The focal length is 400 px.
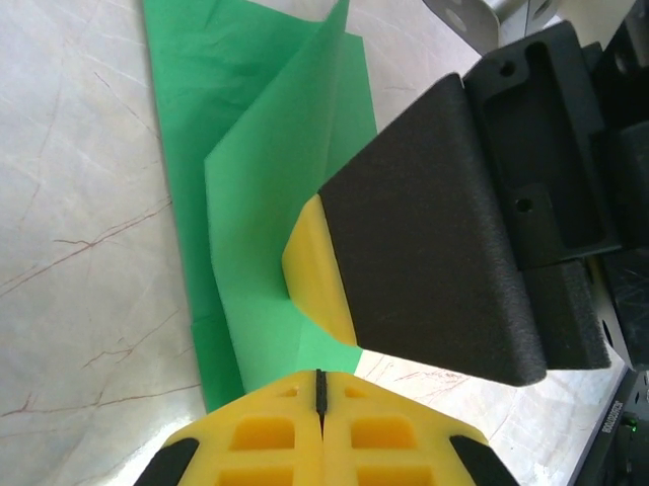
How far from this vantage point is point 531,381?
0.234ft

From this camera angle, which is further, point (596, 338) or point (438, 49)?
point (438, 49)

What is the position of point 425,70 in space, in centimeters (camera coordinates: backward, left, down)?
(-19.9, -5.4, -8.8)

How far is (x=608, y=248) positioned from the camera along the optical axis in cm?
7.0

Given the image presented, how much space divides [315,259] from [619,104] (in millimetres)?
66

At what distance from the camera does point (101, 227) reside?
0.332 ft

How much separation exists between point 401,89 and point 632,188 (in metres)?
0.14

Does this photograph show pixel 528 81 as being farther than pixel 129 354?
No

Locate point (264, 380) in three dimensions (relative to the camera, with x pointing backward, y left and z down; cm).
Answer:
(-12.5, 1.7, 4.3)

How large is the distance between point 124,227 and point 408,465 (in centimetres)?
8.8

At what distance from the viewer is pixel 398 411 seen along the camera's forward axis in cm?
7.1

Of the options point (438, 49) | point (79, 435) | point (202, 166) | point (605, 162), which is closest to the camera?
point (605, 162)

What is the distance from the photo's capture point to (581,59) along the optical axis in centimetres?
6.9

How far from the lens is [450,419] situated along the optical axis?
0.223 feet

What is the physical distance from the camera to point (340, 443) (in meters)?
0.06

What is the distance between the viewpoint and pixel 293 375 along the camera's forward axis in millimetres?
86

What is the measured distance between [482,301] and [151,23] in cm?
11.2

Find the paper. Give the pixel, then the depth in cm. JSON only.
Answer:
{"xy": [255, 182], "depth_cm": 12.3}
